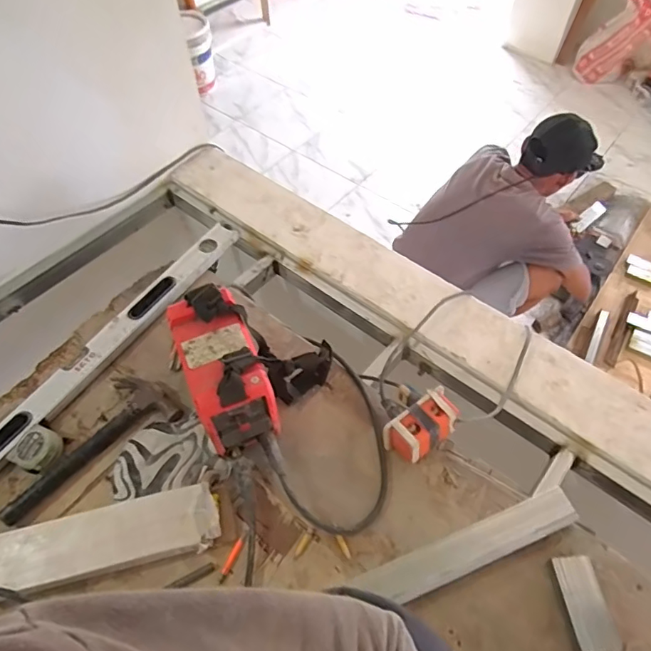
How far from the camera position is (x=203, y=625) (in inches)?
8.33

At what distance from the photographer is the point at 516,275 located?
4.441 feet

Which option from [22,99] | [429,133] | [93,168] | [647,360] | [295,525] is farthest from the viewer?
[429,133]

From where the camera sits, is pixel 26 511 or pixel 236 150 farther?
pixel 236 150

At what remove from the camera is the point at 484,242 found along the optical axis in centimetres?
134.8

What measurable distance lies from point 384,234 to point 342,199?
10.15 inches

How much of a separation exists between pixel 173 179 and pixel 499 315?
2.611 feet

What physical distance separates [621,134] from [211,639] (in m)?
2.570

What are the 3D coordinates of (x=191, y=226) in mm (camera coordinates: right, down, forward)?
(-342, -254, 1242)

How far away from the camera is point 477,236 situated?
1346 millimetres

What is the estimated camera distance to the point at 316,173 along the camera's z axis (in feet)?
7.262

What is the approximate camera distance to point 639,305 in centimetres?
167.2

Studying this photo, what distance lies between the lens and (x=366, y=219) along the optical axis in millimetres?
2050

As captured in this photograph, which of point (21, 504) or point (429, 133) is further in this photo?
point (429, 133)

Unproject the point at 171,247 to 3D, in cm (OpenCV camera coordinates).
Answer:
(-39.1, -19.8, 123.8)

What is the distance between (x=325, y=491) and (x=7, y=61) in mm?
888

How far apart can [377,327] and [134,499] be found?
1.634 ft

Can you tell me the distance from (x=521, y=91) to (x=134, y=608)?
9.357ft

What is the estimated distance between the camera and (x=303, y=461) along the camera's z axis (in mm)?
752

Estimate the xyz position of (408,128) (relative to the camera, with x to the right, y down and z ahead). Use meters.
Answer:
(0.401, -0.953, 2.341)

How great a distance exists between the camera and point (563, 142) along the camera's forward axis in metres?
1.258

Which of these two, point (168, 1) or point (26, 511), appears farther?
point (168, 1)

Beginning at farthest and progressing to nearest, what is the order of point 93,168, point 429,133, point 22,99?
1. point 429,133
2. point 93,168
3. point 22,99
